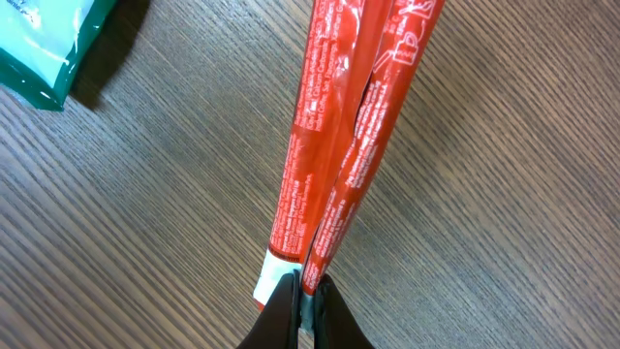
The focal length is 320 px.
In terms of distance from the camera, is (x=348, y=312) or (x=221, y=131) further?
(x=221, y=131)

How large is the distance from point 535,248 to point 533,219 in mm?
15

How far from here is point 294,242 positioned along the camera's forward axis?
9.1 centimetres

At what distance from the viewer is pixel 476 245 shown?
0.15 m

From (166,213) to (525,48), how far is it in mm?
186

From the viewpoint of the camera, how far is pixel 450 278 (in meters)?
0.15

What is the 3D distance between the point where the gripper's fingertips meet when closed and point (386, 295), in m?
0.08

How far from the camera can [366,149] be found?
0.07 metres

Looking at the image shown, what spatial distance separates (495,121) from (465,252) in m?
0.06

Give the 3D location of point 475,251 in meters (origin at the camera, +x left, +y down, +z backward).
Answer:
(-0.081, 0.037, -0.150)

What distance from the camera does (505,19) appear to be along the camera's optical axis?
133 mm

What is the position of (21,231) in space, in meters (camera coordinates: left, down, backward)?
(0.159, 0.032, -0.174)

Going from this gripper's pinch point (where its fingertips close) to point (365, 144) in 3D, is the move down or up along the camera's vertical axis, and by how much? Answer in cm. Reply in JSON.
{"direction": "up", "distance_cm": 4.2}

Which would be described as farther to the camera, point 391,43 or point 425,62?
point 425,62

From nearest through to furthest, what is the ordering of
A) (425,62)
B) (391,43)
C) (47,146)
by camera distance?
(391,43) → (425,62) → (47,146)

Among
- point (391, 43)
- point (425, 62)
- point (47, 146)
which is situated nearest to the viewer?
point (391, 43)

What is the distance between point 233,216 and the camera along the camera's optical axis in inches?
6.28

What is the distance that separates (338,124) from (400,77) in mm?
18

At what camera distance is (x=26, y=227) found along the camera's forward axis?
17.3 centimetres

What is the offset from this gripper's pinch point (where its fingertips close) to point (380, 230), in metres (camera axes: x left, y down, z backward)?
(-0.036, -0.007, -0.058)

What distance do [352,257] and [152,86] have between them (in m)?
0.13

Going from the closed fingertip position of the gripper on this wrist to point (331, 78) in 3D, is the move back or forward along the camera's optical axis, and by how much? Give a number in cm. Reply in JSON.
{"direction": "back", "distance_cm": 2.1}

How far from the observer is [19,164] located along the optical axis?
0.547 ft

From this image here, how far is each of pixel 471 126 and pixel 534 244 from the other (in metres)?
0.07

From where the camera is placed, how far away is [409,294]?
157 millimetres

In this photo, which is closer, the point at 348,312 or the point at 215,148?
the point at 348,312

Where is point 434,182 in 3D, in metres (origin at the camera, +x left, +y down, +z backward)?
(-0.060, 0.004, -0.147)
